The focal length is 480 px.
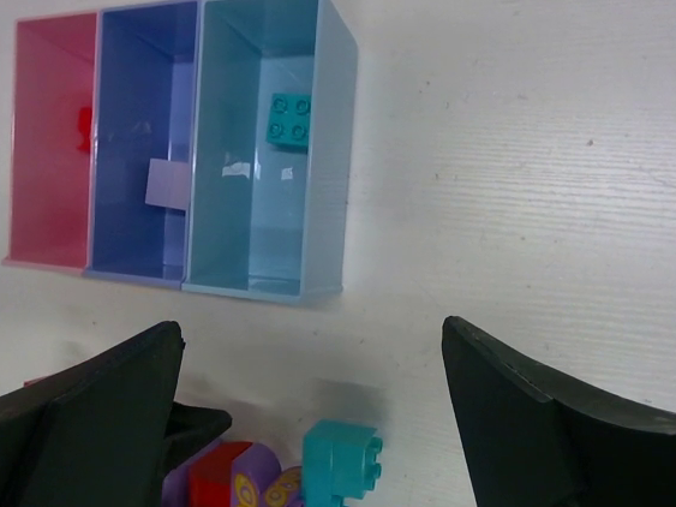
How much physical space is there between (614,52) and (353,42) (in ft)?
0.491

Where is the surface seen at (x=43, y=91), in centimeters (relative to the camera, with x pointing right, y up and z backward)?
(-21.1, 11.6, -33.5)

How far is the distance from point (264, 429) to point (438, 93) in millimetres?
257

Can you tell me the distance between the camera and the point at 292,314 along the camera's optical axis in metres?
0.330

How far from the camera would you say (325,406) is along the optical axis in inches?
12.68

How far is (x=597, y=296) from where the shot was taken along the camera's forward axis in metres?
0.271

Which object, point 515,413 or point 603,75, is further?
point 603,75

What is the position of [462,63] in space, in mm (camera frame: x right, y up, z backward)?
(76, 116, -294)

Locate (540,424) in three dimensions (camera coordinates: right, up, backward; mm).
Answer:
(34, -29, -79)

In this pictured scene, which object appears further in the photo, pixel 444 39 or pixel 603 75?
pixel 444 39

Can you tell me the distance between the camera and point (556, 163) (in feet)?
0.911

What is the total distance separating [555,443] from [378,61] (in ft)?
0.926

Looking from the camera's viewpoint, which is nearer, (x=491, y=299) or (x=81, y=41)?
(x=491, y=299)

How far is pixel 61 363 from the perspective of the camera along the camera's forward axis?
0.397 meters

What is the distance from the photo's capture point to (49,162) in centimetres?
34.3

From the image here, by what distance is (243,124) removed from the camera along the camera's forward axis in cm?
31.7

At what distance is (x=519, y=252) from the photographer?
284 mm

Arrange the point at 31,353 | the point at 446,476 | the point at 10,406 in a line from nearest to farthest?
the point at 10,406 → the point at 446,476 → the point at 31,353

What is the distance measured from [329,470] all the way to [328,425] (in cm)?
2.9

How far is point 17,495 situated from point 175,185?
269mm

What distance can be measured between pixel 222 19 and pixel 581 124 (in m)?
0.218

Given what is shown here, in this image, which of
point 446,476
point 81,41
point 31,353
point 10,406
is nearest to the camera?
point 10,406

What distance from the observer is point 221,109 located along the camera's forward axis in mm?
292
